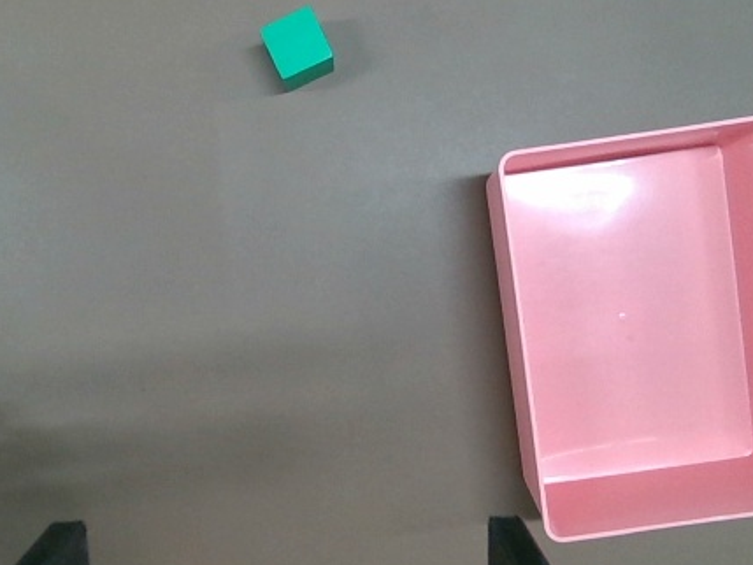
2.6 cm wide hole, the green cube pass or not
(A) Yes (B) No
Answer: B
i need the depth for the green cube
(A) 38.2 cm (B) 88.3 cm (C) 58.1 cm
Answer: C
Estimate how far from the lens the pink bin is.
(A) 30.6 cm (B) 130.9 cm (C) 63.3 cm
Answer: C
